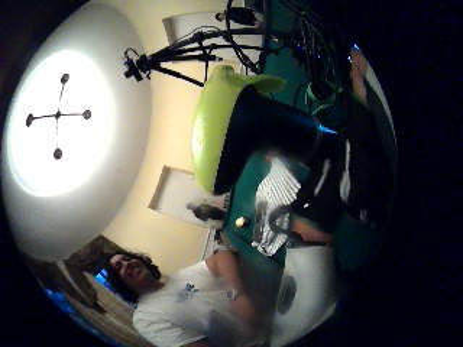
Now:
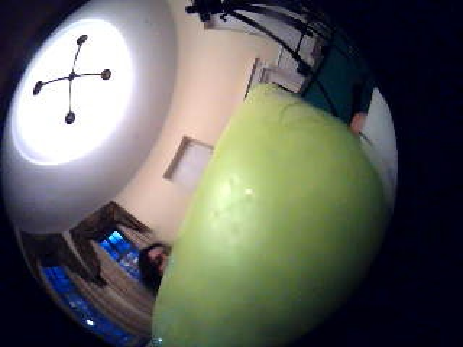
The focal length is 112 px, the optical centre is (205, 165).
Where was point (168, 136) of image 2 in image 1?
[149, 168]
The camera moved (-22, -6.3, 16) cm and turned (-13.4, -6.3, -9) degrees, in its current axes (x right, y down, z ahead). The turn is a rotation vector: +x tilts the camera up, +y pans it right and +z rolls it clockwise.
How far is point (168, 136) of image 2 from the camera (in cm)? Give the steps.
Match in image 1: (149, 168)
Lens distortion: small
With the camera's turn undone = (149, 168) rotated by (13.4, 6.3, 9) degrees = (165, 134)
Shift in x = 165 - 168 = -3 px, too small to triangulate
Estimated depth ~ 365.2 cm
